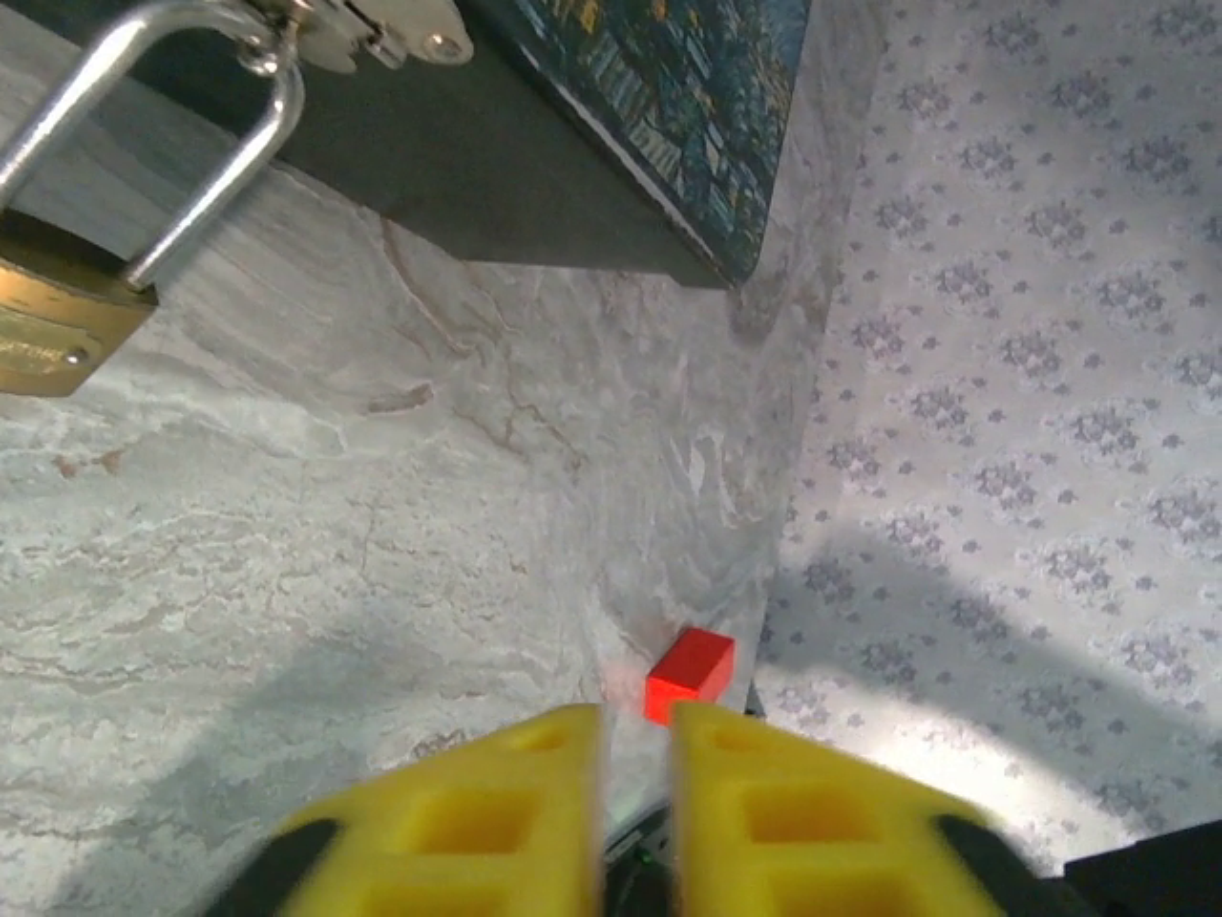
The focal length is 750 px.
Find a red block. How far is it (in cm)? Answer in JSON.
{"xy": [694, 669], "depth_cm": 42.0}
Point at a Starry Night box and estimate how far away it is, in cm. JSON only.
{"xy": [608, 132], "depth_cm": 11.7}
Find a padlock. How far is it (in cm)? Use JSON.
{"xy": [73, 300], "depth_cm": 10.9}
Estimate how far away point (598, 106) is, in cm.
11.3
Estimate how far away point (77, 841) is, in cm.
14.9
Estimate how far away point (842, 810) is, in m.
0.07
